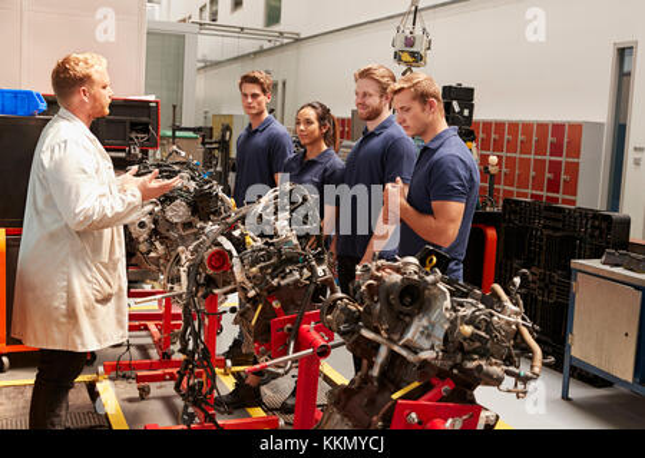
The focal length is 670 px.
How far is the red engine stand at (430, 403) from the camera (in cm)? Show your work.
Opposite edges: (394, 408), (482, 408)
Actual size ≈ 24.3 cm
Apparent size = 482 − 394 = 88 px
Depth = focal length × actual size ÷ apparent size = 670 × 24.3 ÷ 88 = 185.0 cm
